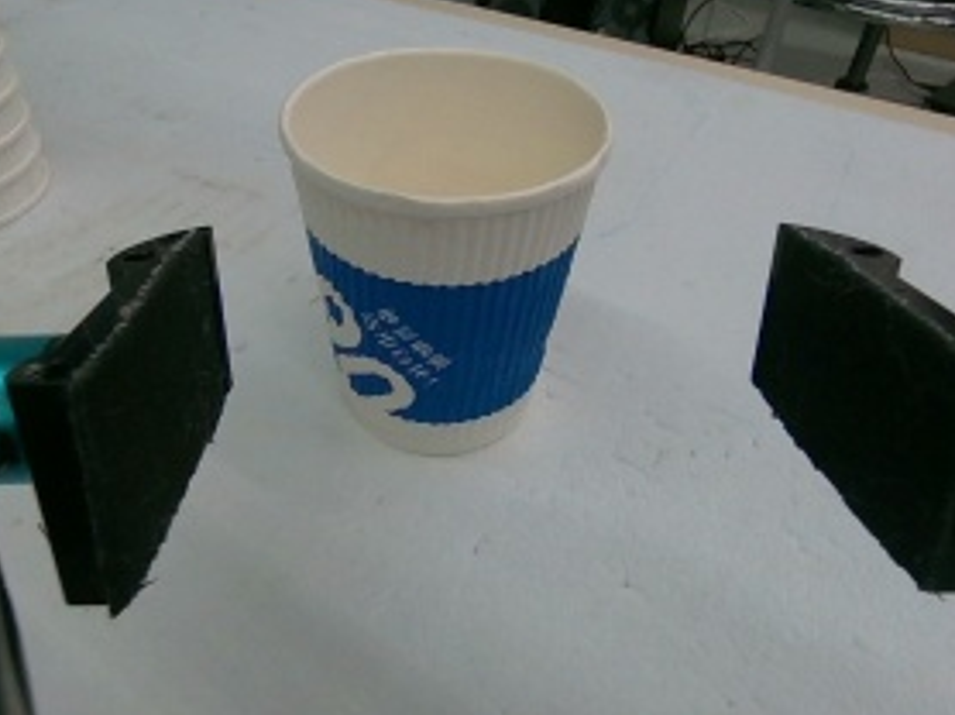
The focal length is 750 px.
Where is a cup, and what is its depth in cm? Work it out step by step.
Pixel: (444, 142)
Endpoints: (425, 49), (514, 423)
Span in the image = sqrt((514 - 425)^2 + (423 - 49)^2) = 384 px
Actual span ≈ 10.7 cm
Depth = focal length * actual span / span in the image = 750 * 10.7 / 384 = 20.9 cm
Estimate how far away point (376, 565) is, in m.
0.186
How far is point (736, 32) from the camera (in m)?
2.167
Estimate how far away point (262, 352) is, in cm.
24.4
